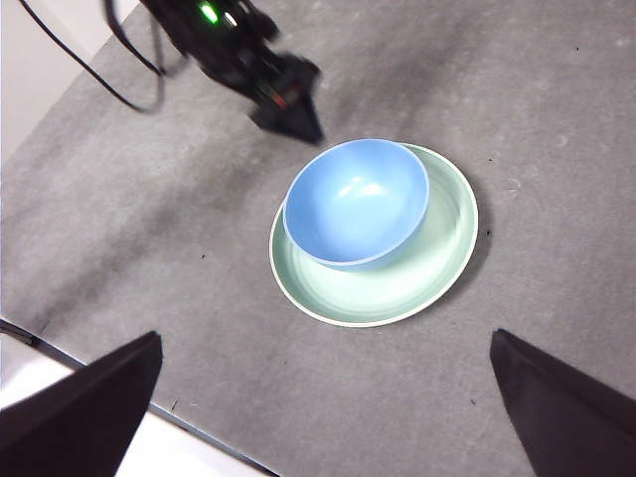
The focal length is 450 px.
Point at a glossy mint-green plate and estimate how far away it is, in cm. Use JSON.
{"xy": [383, 295], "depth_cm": 40.5}
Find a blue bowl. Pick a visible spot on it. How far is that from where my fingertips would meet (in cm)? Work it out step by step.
Where the fingertips would meet: at (329, 344), depth ≈ 12.3 cm
Blue bowl: at (356, 203), depth ≈ 46.7 cm
Forward = object depth − fingertip depth = 46.7 − 12.3 = 34.4 cm
Right of the fingertips ≈ 3.1 cm
Down from the fingertips ≈ -6.5 cm
Straight-line distance = √(forward² + right² + down²) = √(34.4² + 3.1² + (-6.5)²) = 35.1 cm
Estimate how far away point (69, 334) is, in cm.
50.6
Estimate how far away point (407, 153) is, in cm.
40.8
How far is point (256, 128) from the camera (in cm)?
58.1
